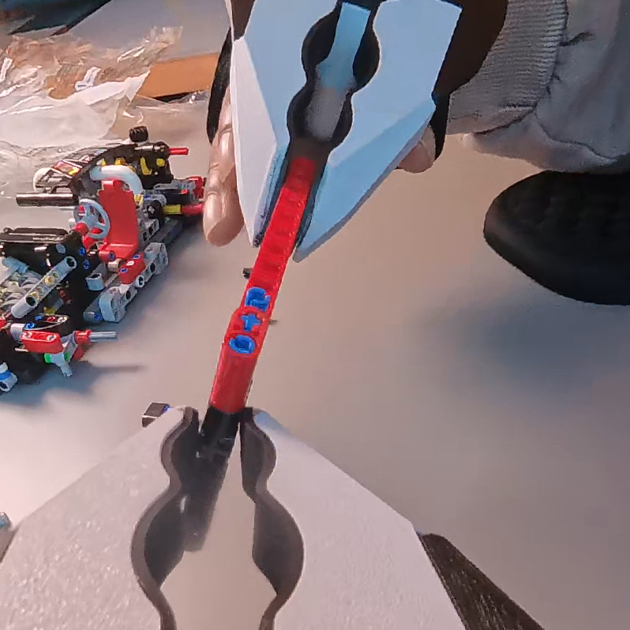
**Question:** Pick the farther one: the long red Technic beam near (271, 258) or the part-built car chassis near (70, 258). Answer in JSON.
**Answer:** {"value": "part-built car chassis"}

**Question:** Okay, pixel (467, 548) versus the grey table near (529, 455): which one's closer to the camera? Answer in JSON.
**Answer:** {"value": "pixel (467, 548)"}

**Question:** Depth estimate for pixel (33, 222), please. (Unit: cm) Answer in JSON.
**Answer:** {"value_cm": 52.0}

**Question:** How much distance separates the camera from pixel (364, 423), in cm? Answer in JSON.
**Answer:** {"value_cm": 28.5}

